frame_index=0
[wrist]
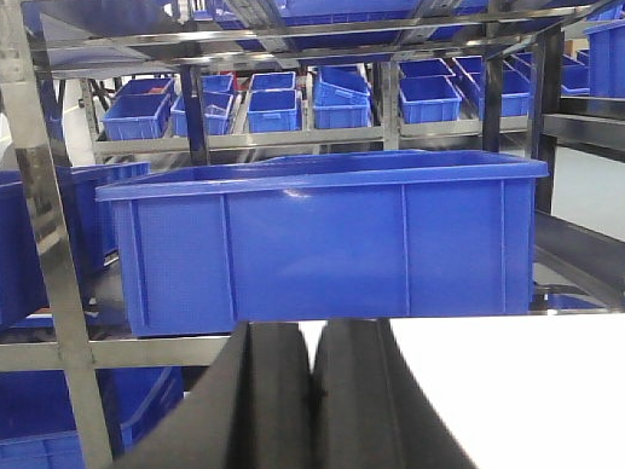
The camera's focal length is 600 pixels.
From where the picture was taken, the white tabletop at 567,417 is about 17.1 inches away.
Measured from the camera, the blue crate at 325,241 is 25.0 inches away.
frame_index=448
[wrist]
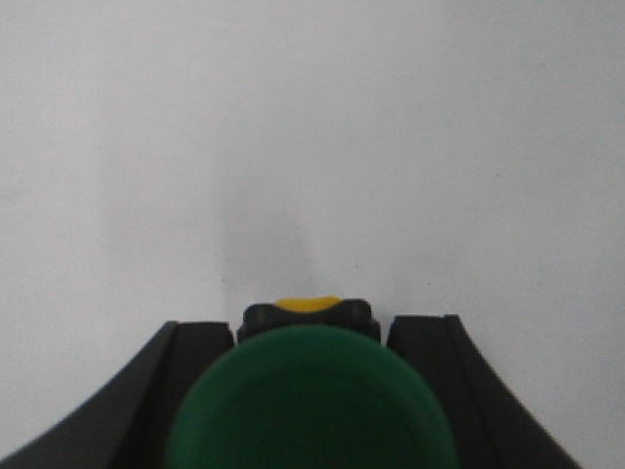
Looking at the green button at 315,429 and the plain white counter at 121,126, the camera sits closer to the green button.
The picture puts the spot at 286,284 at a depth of 6.3 inches.
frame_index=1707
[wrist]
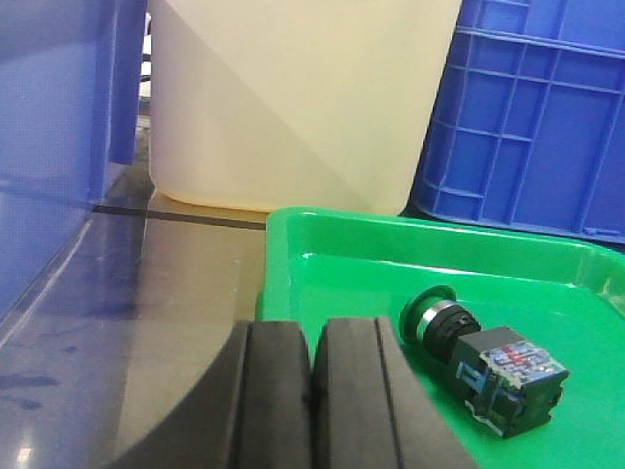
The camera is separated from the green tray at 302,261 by 15.9 inches.
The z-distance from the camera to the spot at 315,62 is 17.1 inches.
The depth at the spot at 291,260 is 15.7 inches.
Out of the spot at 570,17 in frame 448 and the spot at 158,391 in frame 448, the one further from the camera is the spot at 570,17 in frame 448.
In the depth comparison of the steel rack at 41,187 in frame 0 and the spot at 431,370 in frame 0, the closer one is the spot at 431,370 in frame 0.
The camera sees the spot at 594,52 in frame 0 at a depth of 48.5 inches.
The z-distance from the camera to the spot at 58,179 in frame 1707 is 13.3 inches.
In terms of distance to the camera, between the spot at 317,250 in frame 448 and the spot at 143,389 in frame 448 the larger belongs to the spot at 317,250 in frame 448.
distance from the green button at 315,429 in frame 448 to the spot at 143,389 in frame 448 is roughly 1.2 inches
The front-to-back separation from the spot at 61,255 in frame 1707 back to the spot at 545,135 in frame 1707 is 5.4 inches.
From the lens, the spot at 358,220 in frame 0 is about 24.7 inches away.
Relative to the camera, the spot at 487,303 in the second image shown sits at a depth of 6.2 inches.
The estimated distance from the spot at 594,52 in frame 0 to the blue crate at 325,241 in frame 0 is 35.8 inches.
